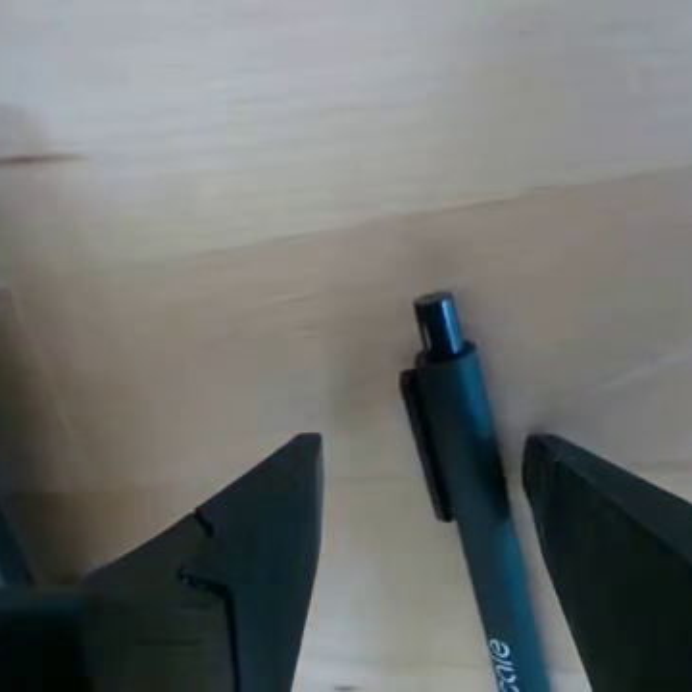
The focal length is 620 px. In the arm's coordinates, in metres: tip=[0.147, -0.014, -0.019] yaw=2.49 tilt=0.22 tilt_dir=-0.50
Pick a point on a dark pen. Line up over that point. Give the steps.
Dark pen: at (468, 479)
Going straight down, the gripper lands at: (412, 460)
Gap right in the picture ≈ 0.009 m
Gap up in the picture ≈ 0.003 m
Picture right, in the arm's axes = (cos(yaw), sin(yaw)) = (cos(2.49), sin(2.49)) = (-0.795, 0.606)
Picture up, in the arm's axes = (-sin(yaw), cos(yaw)) = (-0.606, -0.795)
Move = gap right × picture right + gap up × picture up = 0.009 × (-0.795, 0.606) + 0.003 × (-0.606, -0.795) = (-0.009, 0.003) m
Target = tip + move = (0.147, -0.014) + (-0.009, 0.003) = (0.138, -0.011) m
Distance to move = √((-0.009)² + 0.003²) = 0.009 m
Lined up to begin with (within 0.02 m)? 0.009 < 0.02, so yes
